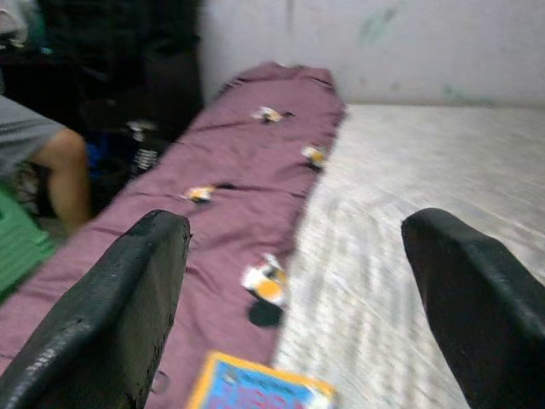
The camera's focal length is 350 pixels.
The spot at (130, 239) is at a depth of three inches.
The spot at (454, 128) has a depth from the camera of forty-one inches.
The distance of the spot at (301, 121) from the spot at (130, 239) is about forty-one inches.
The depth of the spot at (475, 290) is three inches.
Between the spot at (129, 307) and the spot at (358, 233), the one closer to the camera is the spot at (129, 307).
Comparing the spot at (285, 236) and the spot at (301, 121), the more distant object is the spot at (301, 121).
